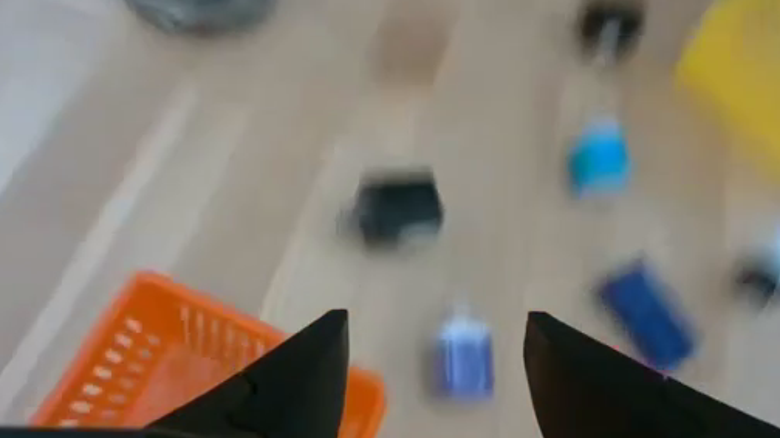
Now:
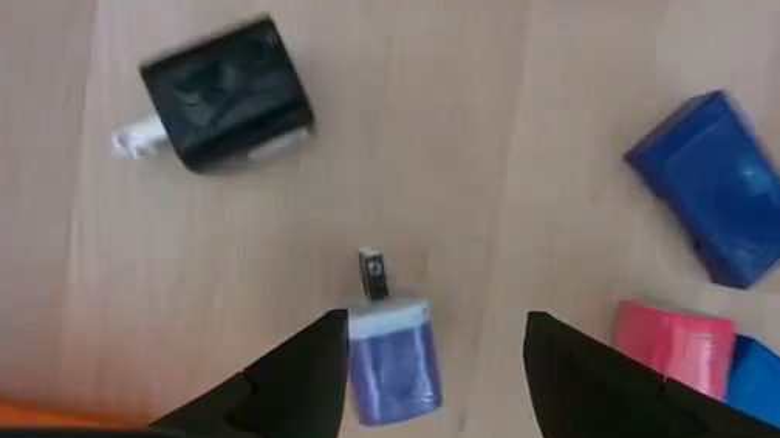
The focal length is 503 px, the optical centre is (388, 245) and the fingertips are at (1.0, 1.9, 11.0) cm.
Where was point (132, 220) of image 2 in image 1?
[322, 269]
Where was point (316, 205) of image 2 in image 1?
[430, 277]
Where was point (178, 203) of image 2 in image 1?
[350, 266]
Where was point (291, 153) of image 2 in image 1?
[422, 248]
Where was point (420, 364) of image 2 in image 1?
[481, 364]
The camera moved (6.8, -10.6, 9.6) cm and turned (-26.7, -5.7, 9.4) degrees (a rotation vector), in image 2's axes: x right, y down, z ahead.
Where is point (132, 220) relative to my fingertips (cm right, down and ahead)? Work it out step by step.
Same point in image 1: (322, 269)
Lens distortion: small
With the camera's turn undone = (322, 269) rotated by (26.7, 5.7, -9.4) degrees = (354, 31)
Disparity in x = 354 - 132 = 222 px
Pixels from centre = 354 - 388 = -34 px
Depth = (focal length * move right - pixels from centre * move ahead) / disparity = (503 * 6.8 - (-34) * 9.6) / 222 = (3420.4 - (-326.4)) / 222 = 3746.8 / 222 = 16.9 cm
Right of the camera = (x - centre x) * depth / focal length = (132 - 388) * 16.9 / 503 = -8.6 cm
Down from the camera = (y - centre y) * depth / focal length = (220 - 245) * 16.9 / 503 = -0.8 cm
From the fingertips = (right, down, depth) - fingertips = (-8.6, -0.8, 16.9) - (1.0, 1.9, 11.0) = (-9.6, -2.7, 5.9) cm
Would the fingertips close on that exact spot? no
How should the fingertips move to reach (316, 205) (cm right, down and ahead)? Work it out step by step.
Same point in image 1: (430, 277)
Lens distortion: small
With the camera's turn undone = (430, 277) rotated by (26.7, 5.7, -9.4) degrees = (472, 17)
Disparity in y = 17 - 205 = -188 px
Pixels from centre = 17 - 245 = -228 px
Depth = (focal length * move down - pixels from centre * move ahead) / disparity = (503 * (-10.6) - (-228) * 9.6) / (-188) = (-5331.8 - (-2188.8)) / (-188) = -3143 / (-188) = 16.7 cm
Right of the camera = (x - centre x) * depth / focal length = (316 - 388) * 16.7 / 503 = -2.4 cm
Down from the camera = (y - centre y) * depth / focal length = (205 - 245) * 16.7 / 503 = -1.3 cm
From the fingertips = (right, down, depth) - fingertips = (-2.4, -1.3, 16.7) - (1.0, 1.9, 11.0) = (-3.4, -3.2, 5.7) cm
Would the fingertips close on that exact spot? no
